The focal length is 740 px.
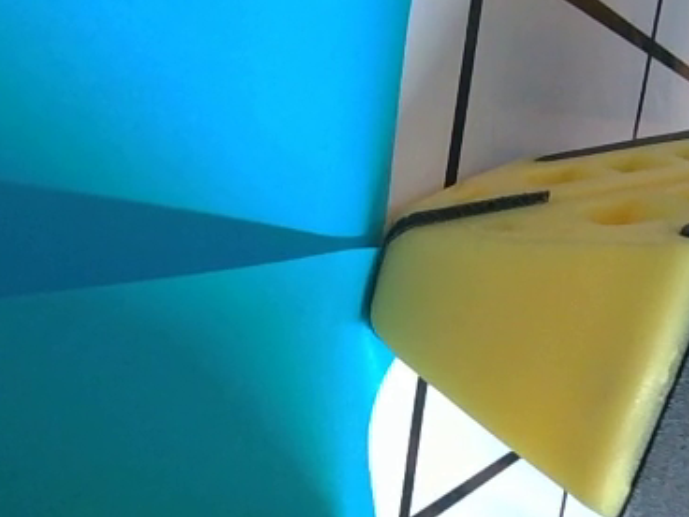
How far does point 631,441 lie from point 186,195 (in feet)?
0.185

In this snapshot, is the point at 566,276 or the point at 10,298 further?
the point at 566,276

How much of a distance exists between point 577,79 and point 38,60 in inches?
4.89

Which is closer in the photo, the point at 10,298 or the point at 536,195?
the point at 10,298

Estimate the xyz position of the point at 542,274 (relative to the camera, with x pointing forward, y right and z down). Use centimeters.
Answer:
(8.7, 2.3, 0.2)

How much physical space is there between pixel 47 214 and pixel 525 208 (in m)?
0.062

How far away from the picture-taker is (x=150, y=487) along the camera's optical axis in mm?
79

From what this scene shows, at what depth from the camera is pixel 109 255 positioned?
0.227 ft

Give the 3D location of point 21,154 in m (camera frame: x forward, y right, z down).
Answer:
(0.061, -0.026, -0.008)

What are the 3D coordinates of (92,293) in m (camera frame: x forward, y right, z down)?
(0.068, -0.023, 0.003)

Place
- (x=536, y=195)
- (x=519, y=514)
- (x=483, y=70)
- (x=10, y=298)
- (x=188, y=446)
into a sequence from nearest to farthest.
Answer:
(x=10, y=298)
(x=188, y=446)
(x=536, y=195)
(x=483, y=70)
(x=519, y=514)

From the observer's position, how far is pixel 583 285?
8.4cm

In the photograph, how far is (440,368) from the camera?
0.096 meters

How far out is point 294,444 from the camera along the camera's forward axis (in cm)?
9.9

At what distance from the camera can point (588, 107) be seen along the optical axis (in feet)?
0.550

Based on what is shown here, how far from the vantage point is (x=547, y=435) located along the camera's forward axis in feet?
0.287

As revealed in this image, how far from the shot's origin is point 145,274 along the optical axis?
2.87 inches

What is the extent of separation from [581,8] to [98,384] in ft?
0.412

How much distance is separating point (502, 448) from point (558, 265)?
0.091 metres

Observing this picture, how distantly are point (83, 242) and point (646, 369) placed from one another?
6.0cm

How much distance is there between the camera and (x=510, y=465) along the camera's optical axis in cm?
17.2

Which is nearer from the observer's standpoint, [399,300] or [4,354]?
[4,354]

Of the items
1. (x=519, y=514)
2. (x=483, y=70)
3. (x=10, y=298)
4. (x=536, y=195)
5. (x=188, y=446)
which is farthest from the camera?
(x=519, y=514)
